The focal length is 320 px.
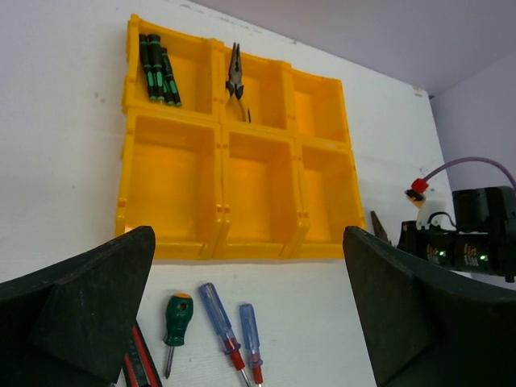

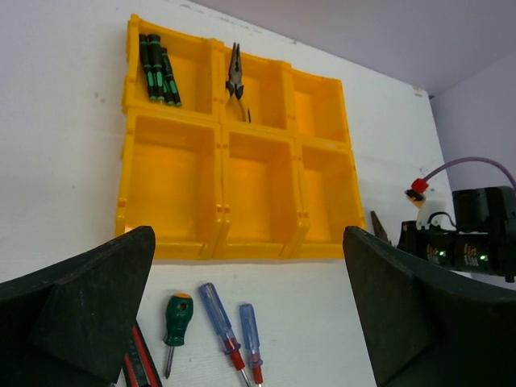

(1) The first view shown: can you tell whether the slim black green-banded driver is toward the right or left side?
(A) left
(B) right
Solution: A
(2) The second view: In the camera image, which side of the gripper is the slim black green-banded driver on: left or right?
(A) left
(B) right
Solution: A
